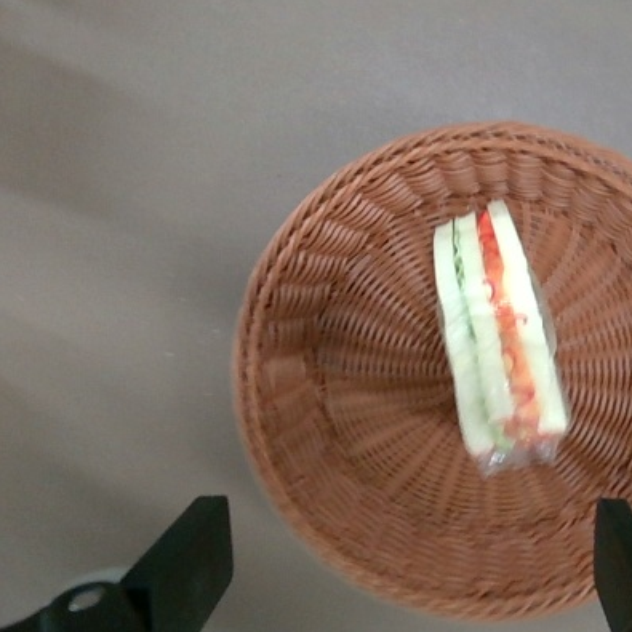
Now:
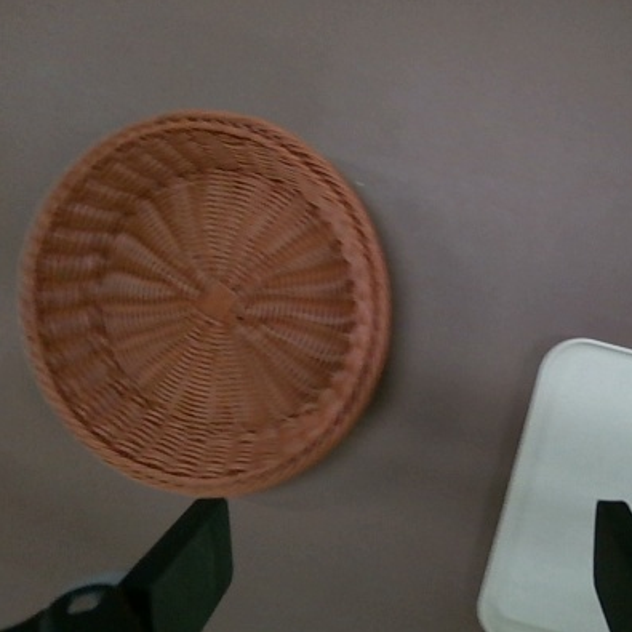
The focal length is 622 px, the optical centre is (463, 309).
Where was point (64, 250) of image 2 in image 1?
[298, 278]
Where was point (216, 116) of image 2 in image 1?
[565, 141]
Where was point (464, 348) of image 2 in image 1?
out of view
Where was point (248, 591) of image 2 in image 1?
out of view
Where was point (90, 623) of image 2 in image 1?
on the gripper
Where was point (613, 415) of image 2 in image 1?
out of view
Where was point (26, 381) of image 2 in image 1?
[197, 423]
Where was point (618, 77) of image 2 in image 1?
out of view
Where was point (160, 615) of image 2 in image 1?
on the gripper
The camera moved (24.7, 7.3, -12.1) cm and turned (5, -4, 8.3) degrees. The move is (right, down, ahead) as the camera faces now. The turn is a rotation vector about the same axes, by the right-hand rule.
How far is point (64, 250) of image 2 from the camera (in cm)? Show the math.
Same point in image 1: (298, 278)
Lens distortion: small
Without the rotation = (298, 278) rotated by (-5, 4, -8.3) degrees = (345, 353)
Disparity in x = 345 - 64 = 281 px
Pixels from centre = 345 - 463 = -118 px
Depth = (focal length × move right - pixels from centre × move ahead) / disparity = (622 × 24.7 - (-118) × (-12.1)) / 281 = (15363.4 - 1427.8) / 281 = 13935.6 / 281 = 49.6 cm
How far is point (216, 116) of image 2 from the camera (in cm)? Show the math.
Same point in image 1: (565, 141)
Lens distortion: small
Without the rotation = (565, 141) rotated by (-5, 4, -8.3) degrees = (586, 180)
Disparity in x = 586 - 216 = 370 px
Pixels from centre = 586 - 463 = 123 px
Depth = (focal length × move right - pixels from centre × move ahead) / disparity = (622 × 24.7 - 123 × (-12.1)) / 370 = (15363.4 - (-1488.3)) / 370 = 16851.7 / 370 = 45.5 cm
